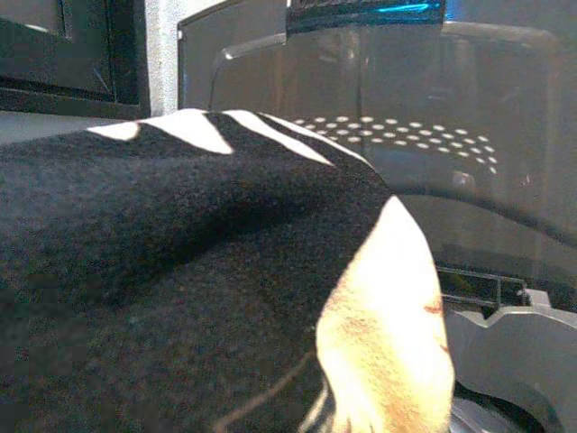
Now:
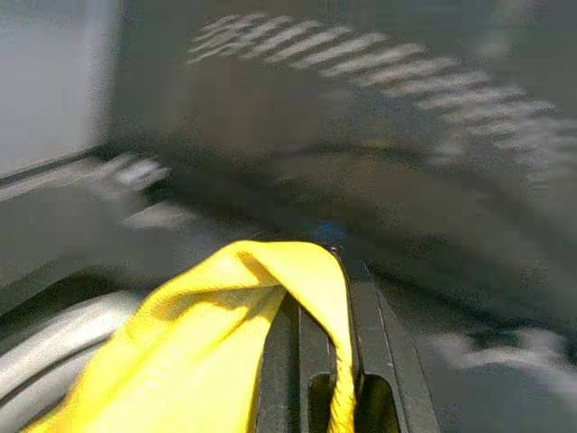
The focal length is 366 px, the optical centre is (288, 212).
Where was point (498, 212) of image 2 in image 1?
[451, 195]
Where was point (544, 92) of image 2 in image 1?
[449, 114]
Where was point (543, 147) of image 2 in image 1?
[462, 146]
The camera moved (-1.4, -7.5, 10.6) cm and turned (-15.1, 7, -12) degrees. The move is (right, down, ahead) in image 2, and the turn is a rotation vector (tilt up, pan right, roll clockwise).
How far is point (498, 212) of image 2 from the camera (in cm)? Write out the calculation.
Same point in image 1: (451, 195)
Lens distortion: small
Corrected for the turn = (451, 195) rotated by (15.1, -7, 12) degrees = (415, 129)
Parallax in x = 415 - 498 = -83 px
Pixels from centre = 415 - 288 = 127 px
Depth = (focal length × move right - pixels from centre × move ahead) / parallax = (366 × (-1.4) - 127 × 10.6) / (-83) = (-512.4 - 1346.2) / (-83) = -1858.6 / (-83) = 22.4 cm
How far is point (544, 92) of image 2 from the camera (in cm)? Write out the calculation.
Same point in image 1: (449, 114)
Lens distortion: small
Corrected for the turn = (449, 114) rotated by (15.1, -7, 12) degrees = (439, 44)
Parallax in x = 439 - 544 = -105 px
Pixels from centre = 439 - 288 = 151 px
Depth = (focal length × move right - pixels from centre × move ahead) / parallax = (366 × (-1.4) - 151 × 10.6) / (-105) = (-512.4 - 1600.6) / (-105) = -2113 / (-105) = 20.1 cm
